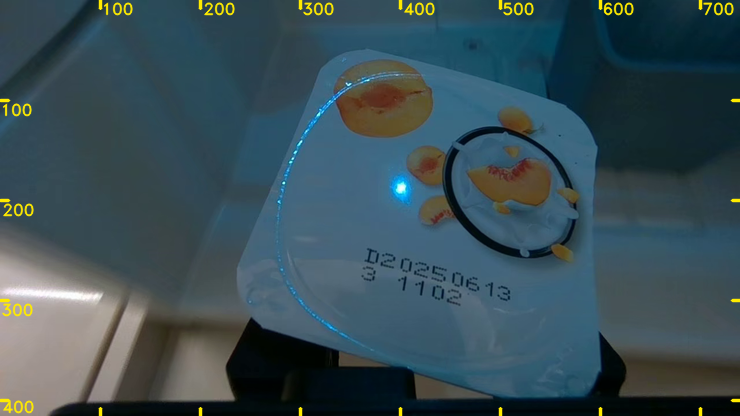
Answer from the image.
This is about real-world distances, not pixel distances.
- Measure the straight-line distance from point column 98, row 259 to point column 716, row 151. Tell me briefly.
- Approximately 28.2 cm.
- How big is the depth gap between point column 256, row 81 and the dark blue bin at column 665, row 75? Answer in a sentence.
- The gap is 10.5 cm.
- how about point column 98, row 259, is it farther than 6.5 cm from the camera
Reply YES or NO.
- YES
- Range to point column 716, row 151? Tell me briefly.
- Somewhere near 18.0 cm.
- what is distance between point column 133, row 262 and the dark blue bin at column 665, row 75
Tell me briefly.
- Somewhere around 23.4 cm.
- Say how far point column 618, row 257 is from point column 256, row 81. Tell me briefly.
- Best guess: 23.6 cm.
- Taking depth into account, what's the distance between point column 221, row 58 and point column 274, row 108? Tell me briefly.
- Around 4.8 cm, point to point.
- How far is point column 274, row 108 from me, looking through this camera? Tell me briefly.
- Around 25.0 cm.
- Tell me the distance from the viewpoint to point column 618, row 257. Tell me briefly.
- Approximately 18.6 cm.
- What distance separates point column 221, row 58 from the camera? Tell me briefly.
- 21.1 cm from the camera.
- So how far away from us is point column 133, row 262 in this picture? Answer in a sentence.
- I'd estimate 16.7 cm.
